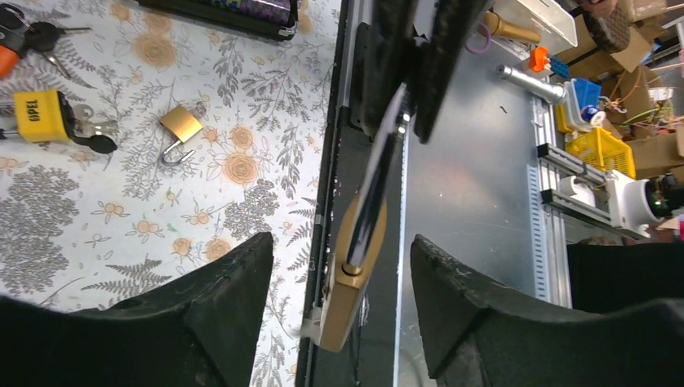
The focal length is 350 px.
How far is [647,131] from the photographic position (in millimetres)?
2752

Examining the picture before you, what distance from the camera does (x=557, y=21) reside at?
88.6cm

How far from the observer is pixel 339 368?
1.450 feet

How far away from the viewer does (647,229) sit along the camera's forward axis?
894 millimetres

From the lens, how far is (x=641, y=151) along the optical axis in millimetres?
2639

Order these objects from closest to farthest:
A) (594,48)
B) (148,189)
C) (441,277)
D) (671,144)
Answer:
(441,277), (148,189), (594,48), (671,144)

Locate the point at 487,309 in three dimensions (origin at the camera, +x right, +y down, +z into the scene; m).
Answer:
(0.030, 0.024, 0.072)

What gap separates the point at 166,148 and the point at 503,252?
0.59 m

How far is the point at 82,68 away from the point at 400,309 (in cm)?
49.4

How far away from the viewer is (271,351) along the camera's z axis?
1.340 feet

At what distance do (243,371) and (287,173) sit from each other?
371mm

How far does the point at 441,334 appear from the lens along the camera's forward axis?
0.10 meters

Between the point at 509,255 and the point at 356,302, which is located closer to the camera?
the point at 356,302

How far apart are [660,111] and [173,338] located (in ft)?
12.35

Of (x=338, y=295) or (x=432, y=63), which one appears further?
(x=338, y=295)

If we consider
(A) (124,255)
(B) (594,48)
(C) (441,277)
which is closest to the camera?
(C) (441,277)

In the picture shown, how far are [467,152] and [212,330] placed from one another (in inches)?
25.81

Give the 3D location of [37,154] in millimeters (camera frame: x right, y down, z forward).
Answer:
(-298, -38, 343)

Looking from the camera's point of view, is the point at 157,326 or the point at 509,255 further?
the point at 509,255

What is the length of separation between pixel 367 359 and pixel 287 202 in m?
0.23

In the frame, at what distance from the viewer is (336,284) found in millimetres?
117

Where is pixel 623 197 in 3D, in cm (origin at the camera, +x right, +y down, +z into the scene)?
(70.5, 0.9, 86.4)

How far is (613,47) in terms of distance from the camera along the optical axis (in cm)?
167.8
